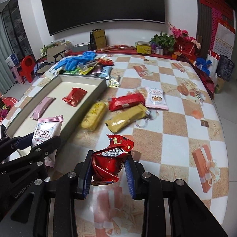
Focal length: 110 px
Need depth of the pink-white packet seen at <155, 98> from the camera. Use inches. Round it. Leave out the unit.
10
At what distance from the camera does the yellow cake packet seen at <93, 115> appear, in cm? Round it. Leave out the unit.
23
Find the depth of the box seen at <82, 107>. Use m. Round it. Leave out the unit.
0.24
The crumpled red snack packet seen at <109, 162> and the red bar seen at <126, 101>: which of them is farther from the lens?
red bar
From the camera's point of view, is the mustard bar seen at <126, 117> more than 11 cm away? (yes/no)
Yes.
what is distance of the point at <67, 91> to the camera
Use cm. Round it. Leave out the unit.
33
